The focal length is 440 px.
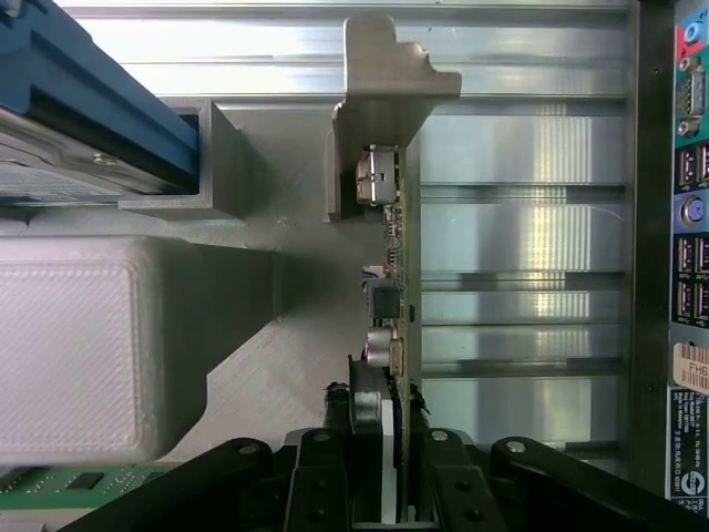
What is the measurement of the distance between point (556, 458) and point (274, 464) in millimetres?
64

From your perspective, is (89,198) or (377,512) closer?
(377,512)

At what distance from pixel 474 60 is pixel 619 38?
0.217ft

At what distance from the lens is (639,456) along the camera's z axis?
7.35 inches

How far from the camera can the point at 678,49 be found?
0.175 metres

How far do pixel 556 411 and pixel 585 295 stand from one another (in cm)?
5.5

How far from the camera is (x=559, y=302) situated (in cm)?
19.8

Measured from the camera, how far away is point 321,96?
0.195m

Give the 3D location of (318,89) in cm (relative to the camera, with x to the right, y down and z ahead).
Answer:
(-1.6, -8.1, 19.5)

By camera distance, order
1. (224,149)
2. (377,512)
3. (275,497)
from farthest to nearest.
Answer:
(224,149)
(377,512)
(275,497)

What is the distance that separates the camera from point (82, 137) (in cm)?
9.2

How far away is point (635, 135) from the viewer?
0.592 feet

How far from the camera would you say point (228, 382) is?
192 mm

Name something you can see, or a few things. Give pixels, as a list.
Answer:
- gpu (397,255)

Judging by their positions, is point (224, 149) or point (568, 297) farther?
point (568, 297)

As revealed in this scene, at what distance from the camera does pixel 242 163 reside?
0.183m

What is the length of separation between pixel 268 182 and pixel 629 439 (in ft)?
0.636

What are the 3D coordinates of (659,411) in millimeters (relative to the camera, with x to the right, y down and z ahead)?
(131, 60, 184)
